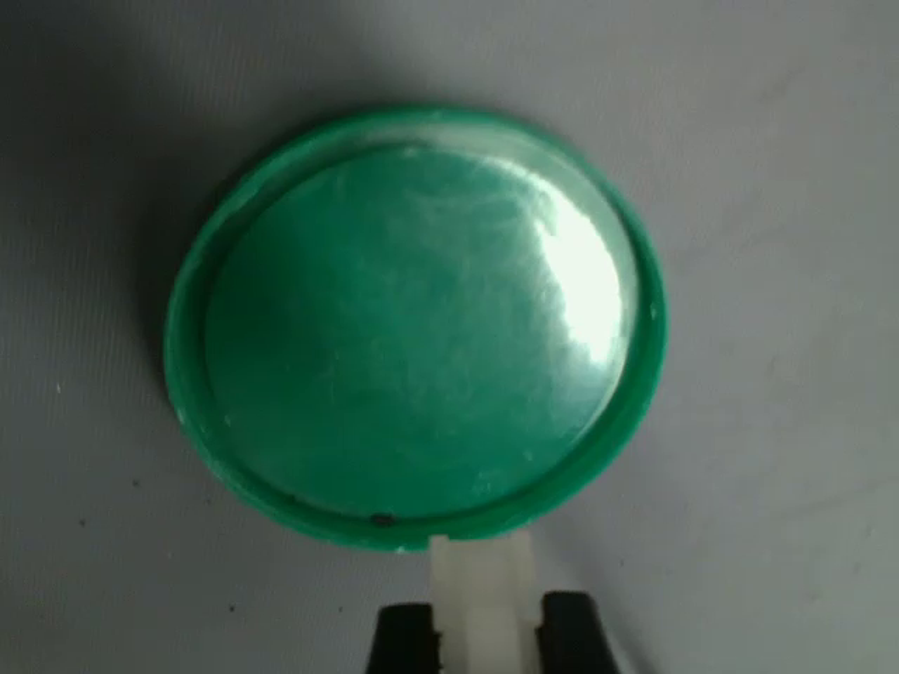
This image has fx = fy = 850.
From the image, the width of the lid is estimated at 88 mm.
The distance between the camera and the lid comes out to 152 mm.
